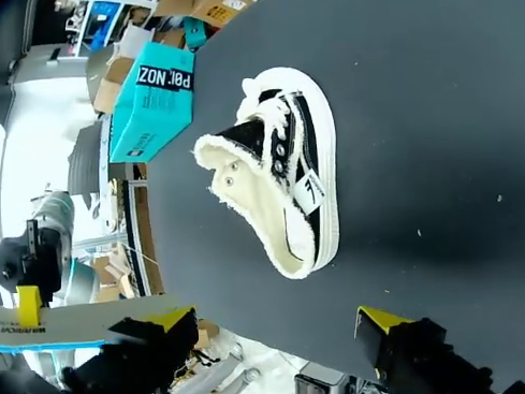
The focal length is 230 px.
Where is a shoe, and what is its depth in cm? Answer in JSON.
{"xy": [280, 175], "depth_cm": 19.5}
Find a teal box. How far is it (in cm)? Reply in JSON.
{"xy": [154, 100], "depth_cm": 37.8}
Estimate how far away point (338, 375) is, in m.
0.868
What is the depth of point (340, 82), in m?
0.227
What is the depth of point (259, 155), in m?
0.186
